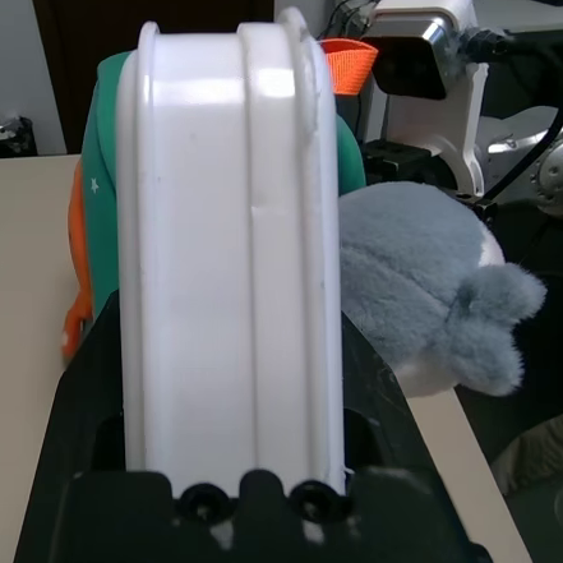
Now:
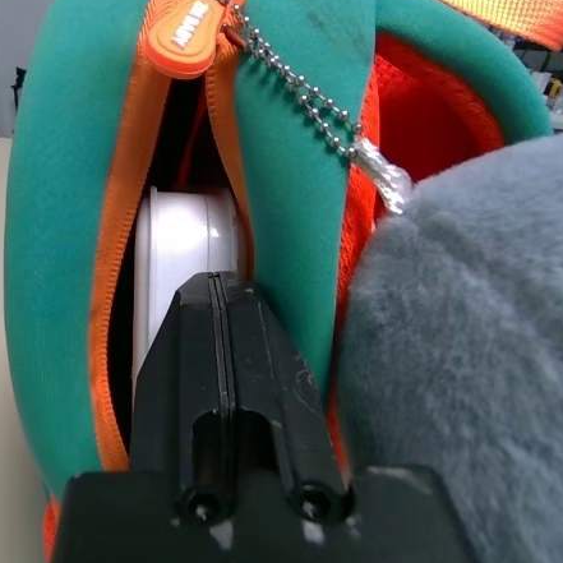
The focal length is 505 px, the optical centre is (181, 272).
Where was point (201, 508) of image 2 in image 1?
on the gripper
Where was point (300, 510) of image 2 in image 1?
on the gripper
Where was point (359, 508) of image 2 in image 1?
on the gripper
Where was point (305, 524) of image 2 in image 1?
on the gripper
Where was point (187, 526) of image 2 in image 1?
on the gripper
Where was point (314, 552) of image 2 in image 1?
on the gripper
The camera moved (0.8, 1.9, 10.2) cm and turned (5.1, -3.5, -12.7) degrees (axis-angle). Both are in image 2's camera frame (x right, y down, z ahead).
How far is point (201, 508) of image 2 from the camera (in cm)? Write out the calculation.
In image 1: it moves with the camera, so can't triangulate
Depth: about 6.3 cm
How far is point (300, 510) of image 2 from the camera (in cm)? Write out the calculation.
In image 1: it moves with the camera, so can't triangulate
Depth: about 6.0 cm
